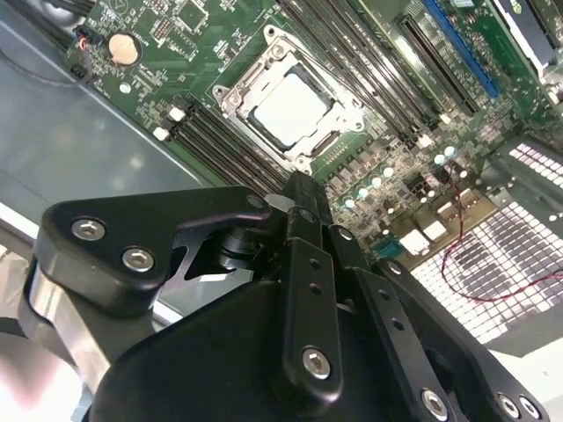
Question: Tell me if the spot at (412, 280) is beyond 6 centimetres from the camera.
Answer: yes

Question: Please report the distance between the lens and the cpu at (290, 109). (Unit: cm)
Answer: Roughly 26.0 centimetres.

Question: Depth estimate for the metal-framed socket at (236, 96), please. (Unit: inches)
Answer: 10.2 inches or so.

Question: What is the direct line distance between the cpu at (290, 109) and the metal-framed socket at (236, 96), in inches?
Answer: About 1.6 inches apart.

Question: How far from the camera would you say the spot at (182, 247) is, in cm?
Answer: The spot at (182, 247) sits about 9.4 centimetres away.

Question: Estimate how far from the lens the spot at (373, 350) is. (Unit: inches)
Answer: The camera is 3.1 inches from the spot at (373, 350).

